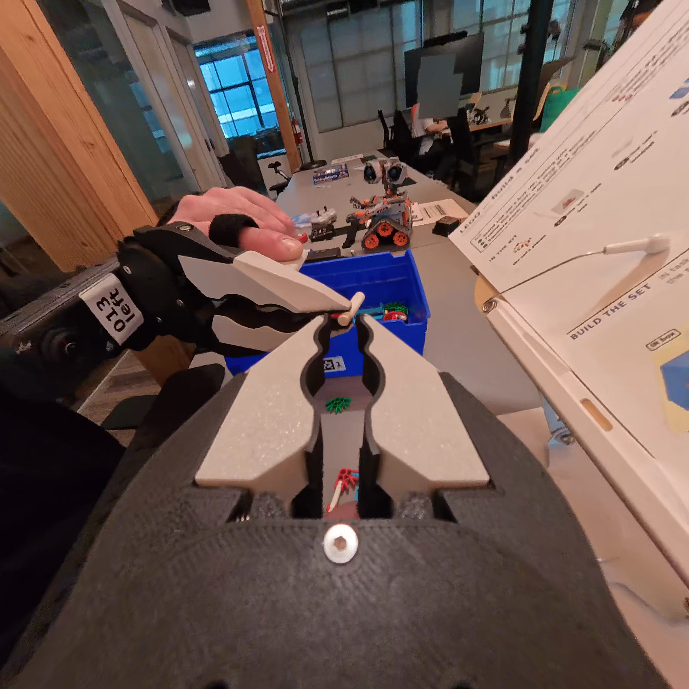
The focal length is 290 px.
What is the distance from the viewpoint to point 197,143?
419.4 centimetres

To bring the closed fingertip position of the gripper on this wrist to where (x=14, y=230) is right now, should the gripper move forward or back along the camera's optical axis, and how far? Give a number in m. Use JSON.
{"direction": "forward", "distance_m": 1.615}

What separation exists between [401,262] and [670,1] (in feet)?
1.149

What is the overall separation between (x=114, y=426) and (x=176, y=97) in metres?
4.956

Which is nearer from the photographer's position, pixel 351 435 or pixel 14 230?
pixel 351 435

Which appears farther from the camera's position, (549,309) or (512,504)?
(549,309)

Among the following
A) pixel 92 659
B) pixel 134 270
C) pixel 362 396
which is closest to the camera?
pixel 92 659

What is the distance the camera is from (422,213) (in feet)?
3.131

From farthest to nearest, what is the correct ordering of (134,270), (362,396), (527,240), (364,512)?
(362,396) → (364,512) → (527,240) → (134,270)

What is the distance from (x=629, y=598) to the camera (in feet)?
0.689

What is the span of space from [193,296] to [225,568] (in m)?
0.177

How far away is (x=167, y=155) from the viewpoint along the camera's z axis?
389.9 centimetres

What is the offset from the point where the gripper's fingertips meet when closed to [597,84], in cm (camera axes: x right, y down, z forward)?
(21.8, -21.0, 9.7)

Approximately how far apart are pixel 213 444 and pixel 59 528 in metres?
0.406

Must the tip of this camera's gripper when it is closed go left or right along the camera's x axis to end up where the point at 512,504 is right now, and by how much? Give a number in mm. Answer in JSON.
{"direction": "right", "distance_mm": 34}

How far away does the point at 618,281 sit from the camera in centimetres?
17.0

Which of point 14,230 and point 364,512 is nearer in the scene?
point 364,512

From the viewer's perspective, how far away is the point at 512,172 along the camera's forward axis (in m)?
0.299

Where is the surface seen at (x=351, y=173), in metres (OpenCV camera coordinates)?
(0.046, -1.075, 1.818)

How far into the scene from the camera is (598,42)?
13.416ft

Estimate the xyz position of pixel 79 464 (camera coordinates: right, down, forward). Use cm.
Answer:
(-31.5, 14.3, 34.4)

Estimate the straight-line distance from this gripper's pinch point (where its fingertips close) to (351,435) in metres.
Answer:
0.246

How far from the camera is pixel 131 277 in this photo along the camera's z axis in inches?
7.52

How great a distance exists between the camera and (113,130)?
3229 millimetres

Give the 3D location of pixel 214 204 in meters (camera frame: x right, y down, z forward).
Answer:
(-0.089, -0.096, 0.198)

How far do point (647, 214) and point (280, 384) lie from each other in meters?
0.233

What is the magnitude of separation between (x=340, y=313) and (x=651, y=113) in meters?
0.256
